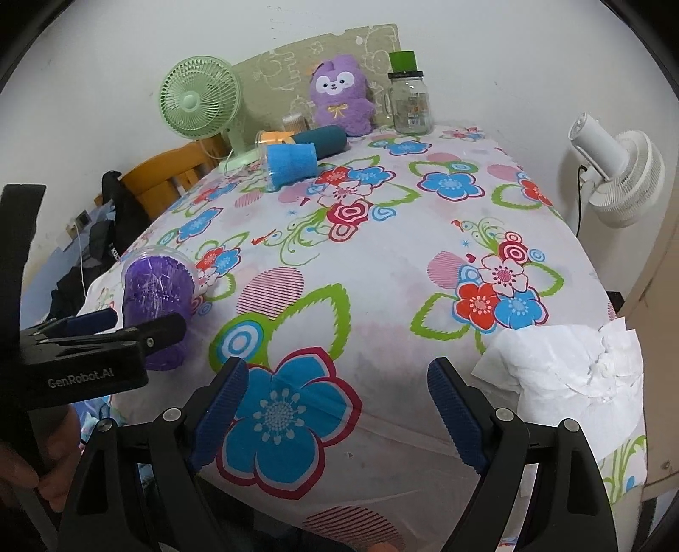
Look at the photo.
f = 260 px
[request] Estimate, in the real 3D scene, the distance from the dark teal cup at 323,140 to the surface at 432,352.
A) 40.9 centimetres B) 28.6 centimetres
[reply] A)
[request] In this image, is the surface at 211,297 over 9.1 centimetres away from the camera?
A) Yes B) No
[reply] A)
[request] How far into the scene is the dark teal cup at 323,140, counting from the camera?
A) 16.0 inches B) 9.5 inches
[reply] A)
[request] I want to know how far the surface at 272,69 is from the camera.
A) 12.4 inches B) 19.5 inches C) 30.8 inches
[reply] B)
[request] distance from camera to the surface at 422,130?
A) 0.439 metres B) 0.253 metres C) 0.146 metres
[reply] A)
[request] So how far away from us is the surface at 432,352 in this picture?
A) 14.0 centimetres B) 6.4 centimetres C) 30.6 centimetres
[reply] A)
